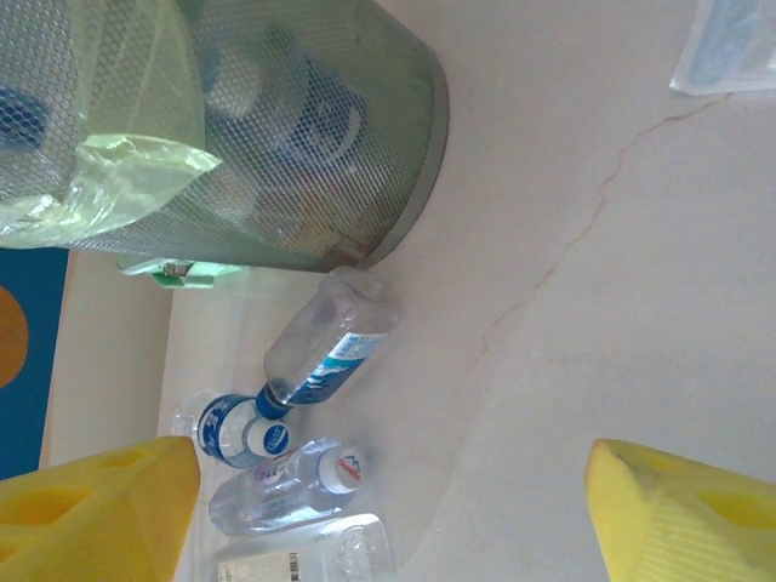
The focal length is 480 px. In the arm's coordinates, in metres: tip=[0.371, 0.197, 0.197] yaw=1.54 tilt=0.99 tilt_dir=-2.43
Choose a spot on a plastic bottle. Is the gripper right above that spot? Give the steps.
Plastic bottle: at (308, 484)
Going straight down, the gripper lands at: (673, 420)
Offset right in the image ≈ -0.224 m
Offset up in the image ≈ -0.054 m
Image right, in the arm's axes = (cos(yaw), sin(yaw)) = (cos(1.54), sin(1.54)) = (0.031, 1.000)
Image up, in the arm's axes = (-sin(yaw), cos(yaw)) = (-1.000, 0.031)
Move = offset right · image right + offset up · image up = -0.224 · (0.031, 1.000) + (-0.054) · (-1.000, 0.031) = (0.047, -0.226) m
Target = tip + move = (0.371, 0.197) + (0.047, -0.226) = (0.418, -0.029) m
Length of the move = √(0.047² + (-0.226)²) = 0.231 m
Lined up (within 0.02 m)? 0.231 ≥ 0.02, so no
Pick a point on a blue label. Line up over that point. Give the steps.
Blue label: at (211, 421)
Going straight down, the gripper lands at: (673, 420)
Offset right in the image ≈ -0.354 m
Offset up in the image ≈ -0.017 m
Image right, in the arm's axes = (cos(yaw), sin(yaw)) = (cos(1.54), sin(1.54)) = (0.031, 1.000)
Image up, in the arm's axes = (-sin(yaw), cos(yaw)) = (-1.000, 0.031)
Move = offset right · image right + offset up · image up = -0.354 · (0.031, 1.000) + (-0.017) · (-1.000, 0.031) = (0.006, -0.355) m
Target = tip + move = (0.371, 0.197) + (0.006, -0.355) = (0.377, -0.158) m
Length of the move = √(0.006² + (-0.355)²) = 0.355 m
Lined up already (within 0.02 m)? 0.355 ≥ 0.02, so no
